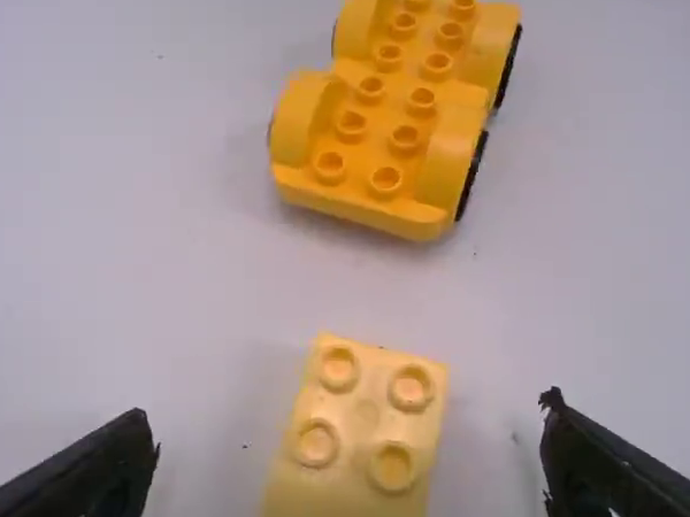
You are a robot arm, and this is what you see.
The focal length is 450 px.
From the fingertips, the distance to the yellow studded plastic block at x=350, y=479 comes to 13 millimetres.
